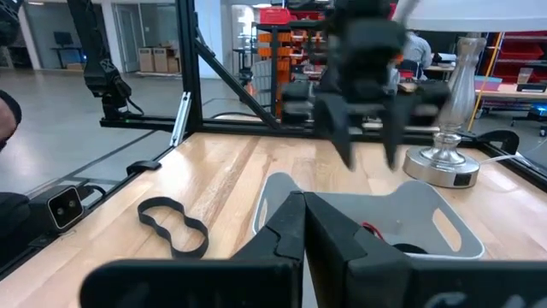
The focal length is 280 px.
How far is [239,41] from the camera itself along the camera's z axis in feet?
14.455

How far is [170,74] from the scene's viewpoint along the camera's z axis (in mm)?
4605

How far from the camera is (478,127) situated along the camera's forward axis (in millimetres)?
2717

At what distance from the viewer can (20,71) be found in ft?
14.760

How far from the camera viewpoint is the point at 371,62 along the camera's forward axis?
29.0 cm

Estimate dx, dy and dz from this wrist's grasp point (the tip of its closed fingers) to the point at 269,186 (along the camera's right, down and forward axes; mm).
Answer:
(-16, 17, 204)

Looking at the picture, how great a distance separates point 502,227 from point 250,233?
1.080ft

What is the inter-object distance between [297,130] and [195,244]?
407mm

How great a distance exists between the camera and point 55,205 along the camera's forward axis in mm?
316

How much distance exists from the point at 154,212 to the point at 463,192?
47.0 cm

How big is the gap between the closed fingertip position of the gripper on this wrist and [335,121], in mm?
184

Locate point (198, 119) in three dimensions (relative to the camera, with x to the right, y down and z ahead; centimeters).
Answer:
(-18.6, -8.6, 68.0)

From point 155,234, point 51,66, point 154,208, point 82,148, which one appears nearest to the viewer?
point 155,234

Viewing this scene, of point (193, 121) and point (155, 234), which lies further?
point (193, 121)

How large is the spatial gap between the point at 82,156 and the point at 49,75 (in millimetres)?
3398

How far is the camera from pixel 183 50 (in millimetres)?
619

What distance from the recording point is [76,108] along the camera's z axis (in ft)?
11.817

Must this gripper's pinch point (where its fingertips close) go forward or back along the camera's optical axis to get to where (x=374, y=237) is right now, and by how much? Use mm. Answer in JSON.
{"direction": "back", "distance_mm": 42}

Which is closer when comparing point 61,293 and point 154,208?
point 61,293

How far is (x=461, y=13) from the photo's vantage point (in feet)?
1.092

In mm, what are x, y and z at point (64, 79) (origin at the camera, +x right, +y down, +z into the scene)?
(-3562, -1275, 4655)

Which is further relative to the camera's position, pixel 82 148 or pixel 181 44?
pixel 82 148

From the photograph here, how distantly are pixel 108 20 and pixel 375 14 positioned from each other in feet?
16.774

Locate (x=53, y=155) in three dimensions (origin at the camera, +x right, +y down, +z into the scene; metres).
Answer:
(-1.812, 0.006, 2.249)

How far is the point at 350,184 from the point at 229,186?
0.200 meters

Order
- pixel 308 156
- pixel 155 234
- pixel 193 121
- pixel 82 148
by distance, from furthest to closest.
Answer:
1. pixel 82 148
2. pixel 193 121
3. pixel 308 156
4. pixel 155 234

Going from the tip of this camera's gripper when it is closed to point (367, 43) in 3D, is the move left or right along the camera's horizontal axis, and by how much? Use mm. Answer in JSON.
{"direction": "right", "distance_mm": 80}
